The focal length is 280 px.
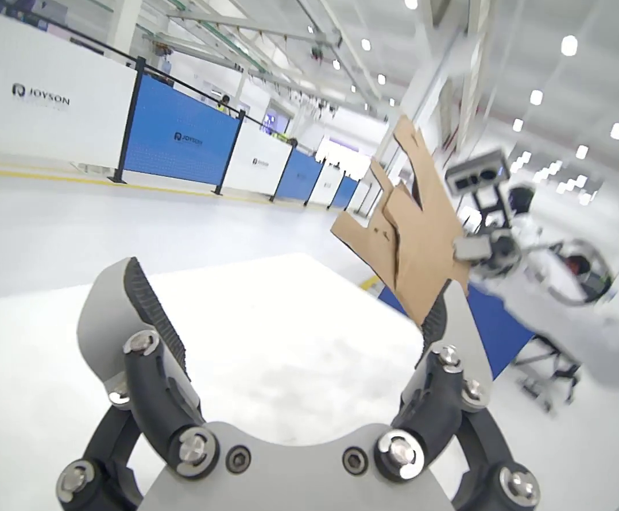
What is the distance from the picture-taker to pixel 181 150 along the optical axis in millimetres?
3104

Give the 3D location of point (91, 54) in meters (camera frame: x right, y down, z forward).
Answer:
(-1.702, -1.585, 2.003)

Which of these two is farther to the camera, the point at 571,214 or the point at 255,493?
the point at 571,214

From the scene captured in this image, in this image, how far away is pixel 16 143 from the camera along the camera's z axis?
1.854 m

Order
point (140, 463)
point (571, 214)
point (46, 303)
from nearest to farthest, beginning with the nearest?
point (140, 463) → point (46, 303) → point (571, 214)

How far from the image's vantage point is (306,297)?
26.16 inches

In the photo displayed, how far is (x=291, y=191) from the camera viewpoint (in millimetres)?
5265

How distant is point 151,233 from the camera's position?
2.026 m

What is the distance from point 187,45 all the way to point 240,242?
4.972 m

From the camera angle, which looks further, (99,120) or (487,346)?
(99,120)

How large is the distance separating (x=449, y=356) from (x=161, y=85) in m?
3.361

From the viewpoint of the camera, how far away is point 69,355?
10.72 inches

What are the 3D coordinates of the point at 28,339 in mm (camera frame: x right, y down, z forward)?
(-307, 90, 266)

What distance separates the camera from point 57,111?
1988 millimetres

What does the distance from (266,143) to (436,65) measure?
3.842 meters

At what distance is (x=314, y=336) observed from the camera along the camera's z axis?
52.6 cm

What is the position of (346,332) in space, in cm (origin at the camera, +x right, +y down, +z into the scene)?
(8.1, 16.7, 59.5)

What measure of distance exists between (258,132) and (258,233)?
68.57 inches

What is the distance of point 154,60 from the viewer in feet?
16.632

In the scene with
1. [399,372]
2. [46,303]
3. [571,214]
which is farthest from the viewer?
[571,214]

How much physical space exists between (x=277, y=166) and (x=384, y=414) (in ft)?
15.441

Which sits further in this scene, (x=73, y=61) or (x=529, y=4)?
(x=529, y=4)

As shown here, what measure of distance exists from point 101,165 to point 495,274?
10.396 feet
